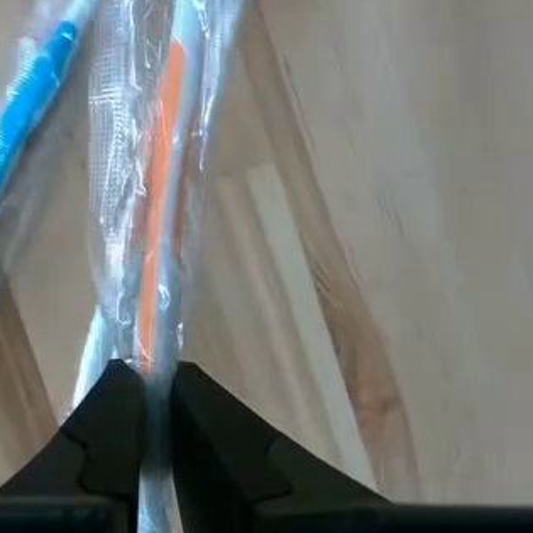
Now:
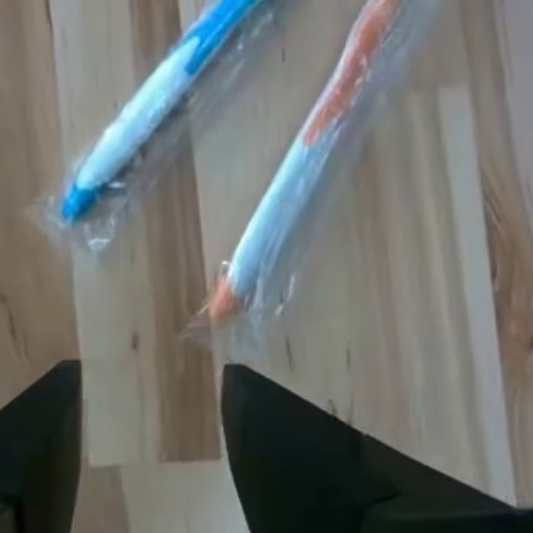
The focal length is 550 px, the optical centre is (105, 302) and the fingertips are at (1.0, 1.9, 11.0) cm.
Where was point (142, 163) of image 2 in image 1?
out of view
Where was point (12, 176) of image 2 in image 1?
out of view
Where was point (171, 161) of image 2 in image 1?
out of view
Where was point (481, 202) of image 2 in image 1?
[310, 279]
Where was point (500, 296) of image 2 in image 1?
[346, 369]
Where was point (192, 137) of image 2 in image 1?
[5, 275]
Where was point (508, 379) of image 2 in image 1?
[369, 447]
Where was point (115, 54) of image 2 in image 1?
out of view
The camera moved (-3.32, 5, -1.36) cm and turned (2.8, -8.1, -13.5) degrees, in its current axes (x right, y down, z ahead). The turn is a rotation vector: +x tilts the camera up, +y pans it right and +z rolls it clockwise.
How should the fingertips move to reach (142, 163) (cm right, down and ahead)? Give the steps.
Same point in image 1: out of view, so can't triangulate
Estimated depth ~ 18.3 cm
Right of the camera = (x - centre x) * depth / focal length = (142 - 105) * 18.3 / 550 = 1.2 cm
Down from the camera = (y - centre y) * depth / focal length = (163 - 302) * 18.3 / 550 = -4.6 cm
From the fingertips = (right, down, depth) - fingertips = (1.2, -4.6, 18.3) - (1.0, 1.9, 11.0) = (0.2, -6.5, 7.3) cm
Would the fingertips close on that exact spot? no
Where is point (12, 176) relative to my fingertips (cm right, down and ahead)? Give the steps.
Same point in image 1: out of view, so can't triangulate
Estimated depth ~ 18.9 cm
Right of the camera = (x - centre x) * depth / focal length = (12 - 105) * 18.9 / 550 = -3.2 cm
Down from the camera = (y - centre y) * depth / focal length = (176 - 302) * 18.9 / 550 = -4.3 cm
From the fingertips = (right, down, depth) - fingertips = (-3.2, -4.3, 18.9) - (1.0, 1.9, 11.0) = (-4.2, -6.2, 7.9) cm
Would the fingertips close on that exact spot? no
